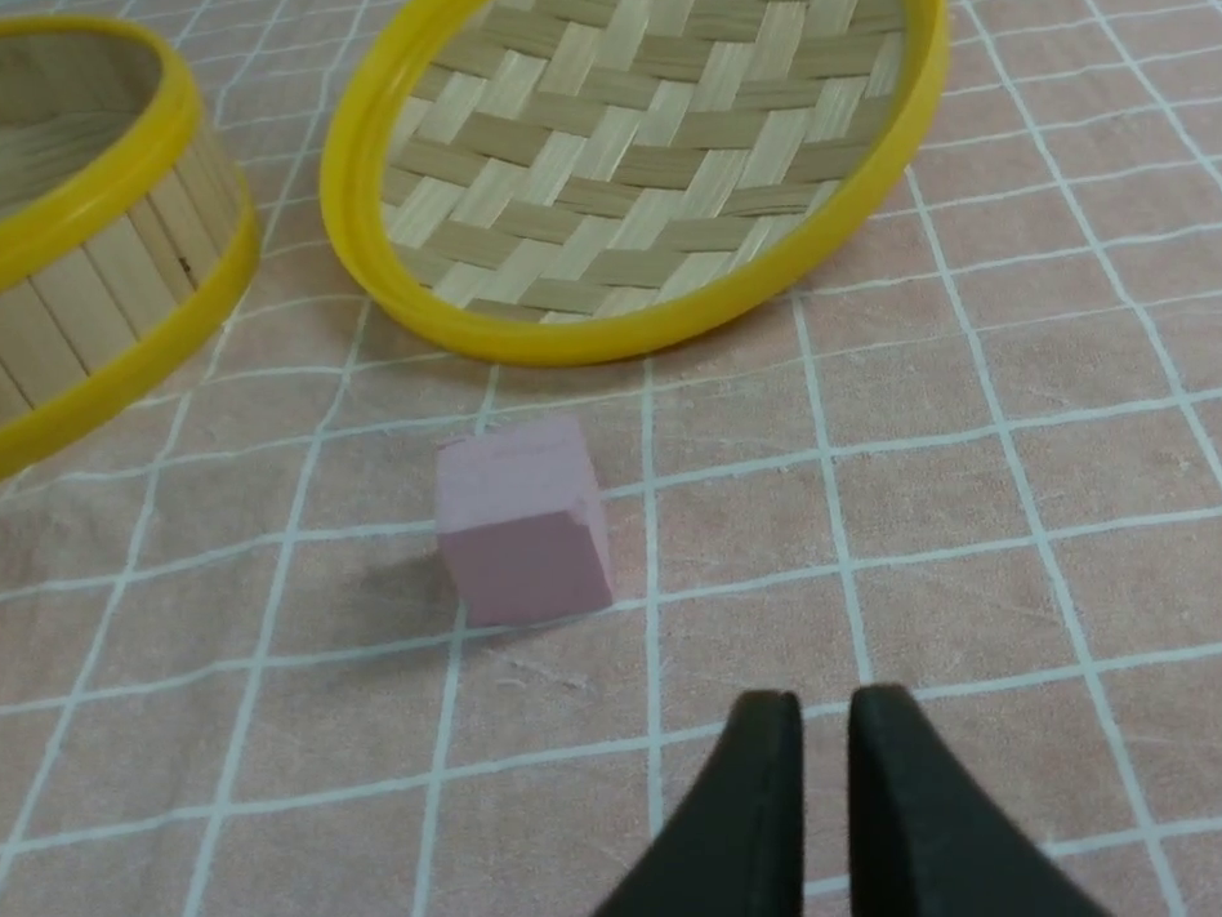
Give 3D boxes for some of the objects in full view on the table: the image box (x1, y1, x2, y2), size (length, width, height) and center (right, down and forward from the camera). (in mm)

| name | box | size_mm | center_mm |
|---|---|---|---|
| pink cube | [437, 417, 614, 627] | [37, 33, 34] | [-18, 17, 287] |

